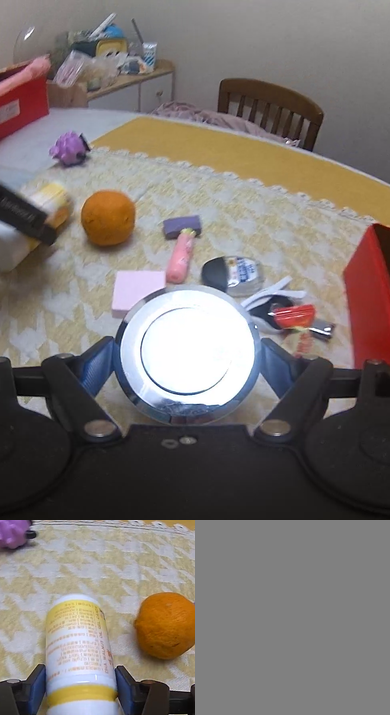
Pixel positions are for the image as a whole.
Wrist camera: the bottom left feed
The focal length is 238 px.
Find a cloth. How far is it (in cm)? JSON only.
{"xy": [146, 554], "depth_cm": 26.9}
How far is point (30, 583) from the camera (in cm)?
23.7
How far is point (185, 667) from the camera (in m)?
0.188
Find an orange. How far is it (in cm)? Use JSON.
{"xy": [168, 625], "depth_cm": 16.1}
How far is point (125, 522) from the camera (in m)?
0.307
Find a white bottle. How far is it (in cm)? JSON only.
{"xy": [79, 655], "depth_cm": 13.5}
